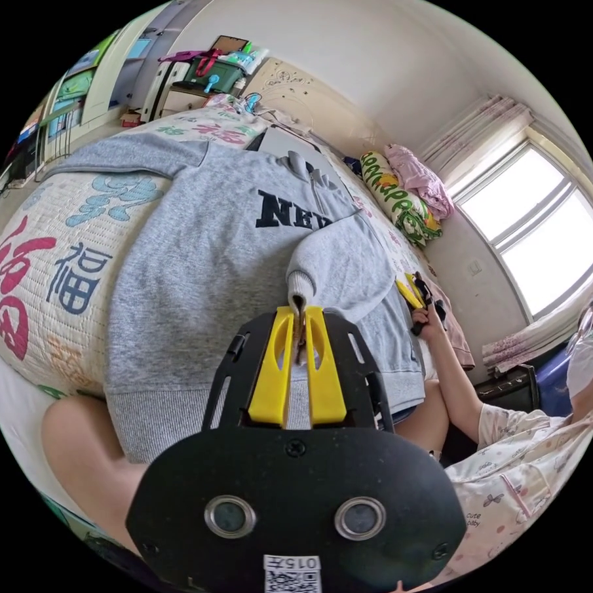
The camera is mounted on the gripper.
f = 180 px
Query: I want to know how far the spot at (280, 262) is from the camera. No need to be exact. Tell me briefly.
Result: 274 millimeters.
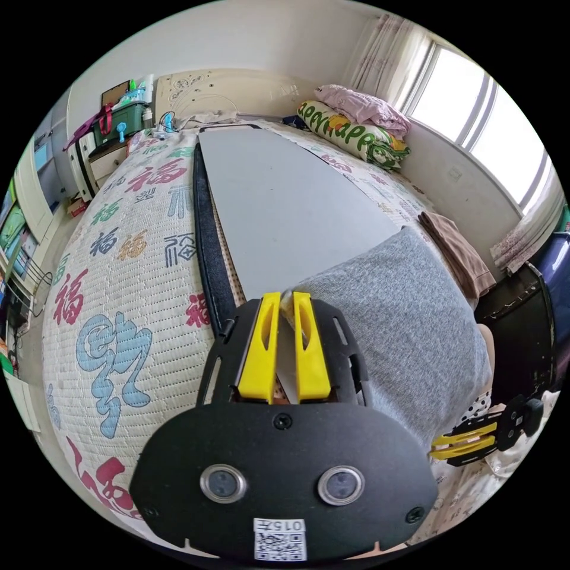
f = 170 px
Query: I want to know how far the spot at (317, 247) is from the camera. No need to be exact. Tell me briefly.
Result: 261 millimeters.
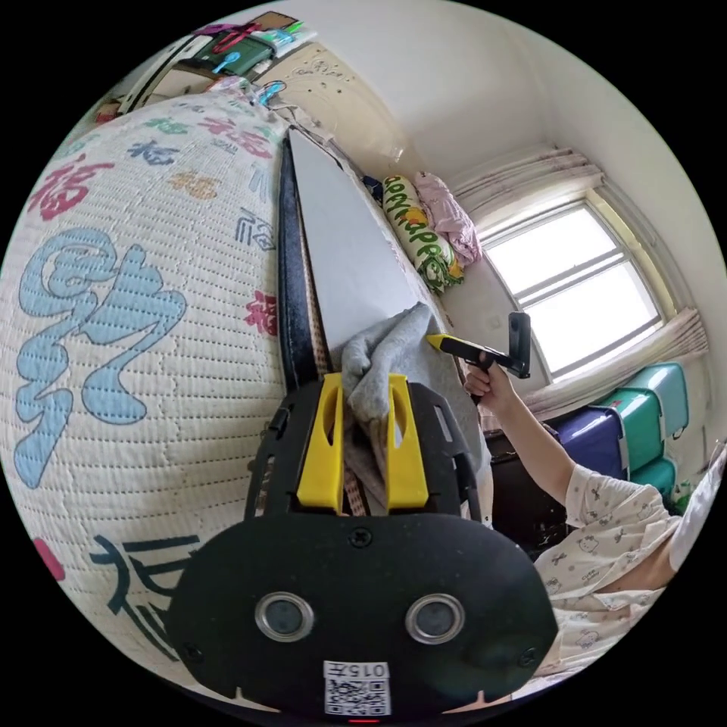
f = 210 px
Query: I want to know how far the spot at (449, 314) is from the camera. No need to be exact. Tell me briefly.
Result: 1642 millimeters.
